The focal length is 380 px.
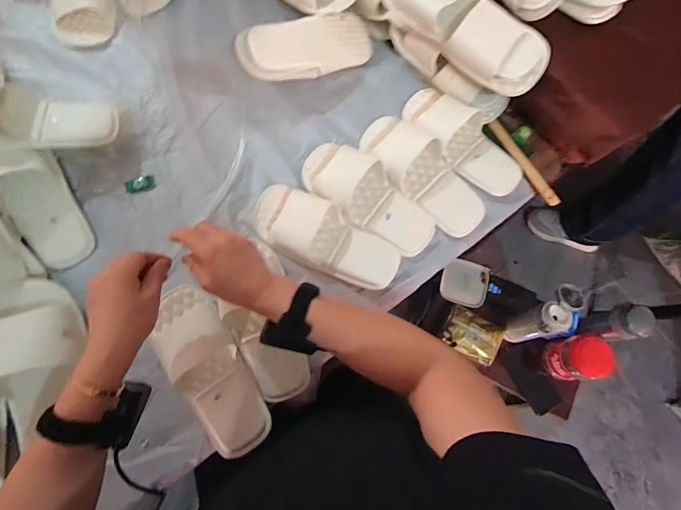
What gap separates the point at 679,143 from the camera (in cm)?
91.1

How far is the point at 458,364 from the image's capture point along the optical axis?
15.63 inches

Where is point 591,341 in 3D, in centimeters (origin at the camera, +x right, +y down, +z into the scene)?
(54.3, 18.8, 82.6)

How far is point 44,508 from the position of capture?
0.340m

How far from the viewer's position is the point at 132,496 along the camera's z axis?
1.610 ft

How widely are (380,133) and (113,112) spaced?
16.92 inches

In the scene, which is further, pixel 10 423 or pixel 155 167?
pixel 155 167

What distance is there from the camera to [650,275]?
1305 millimetres

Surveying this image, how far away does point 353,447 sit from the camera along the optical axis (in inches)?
25.24

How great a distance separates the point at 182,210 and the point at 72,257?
17.6 cm

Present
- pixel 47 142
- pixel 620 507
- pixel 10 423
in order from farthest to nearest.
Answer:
pixel 620 507 → pixel 47 142 → pixel 10 423

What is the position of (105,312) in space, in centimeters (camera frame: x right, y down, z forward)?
(-23.1, 5.7, 37.6)

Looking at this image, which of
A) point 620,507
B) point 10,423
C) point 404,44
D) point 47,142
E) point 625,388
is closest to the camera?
point 10,423

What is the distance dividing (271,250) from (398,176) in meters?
0.225

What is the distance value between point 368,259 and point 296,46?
0.381 metres

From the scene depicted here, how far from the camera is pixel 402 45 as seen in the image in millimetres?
668

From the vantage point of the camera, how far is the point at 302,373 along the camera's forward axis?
20.95 inches

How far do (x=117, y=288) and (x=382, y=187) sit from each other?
1.288 ft

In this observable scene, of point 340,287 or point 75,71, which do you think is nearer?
point 340,287

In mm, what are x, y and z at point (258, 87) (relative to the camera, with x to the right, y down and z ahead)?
(-144, -292, 667)

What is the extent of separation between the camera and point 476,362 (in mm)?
890

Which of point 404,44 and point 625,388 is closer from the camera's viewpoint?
point 404,44

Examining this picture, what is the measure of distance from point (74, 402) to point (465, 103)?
0.675 m
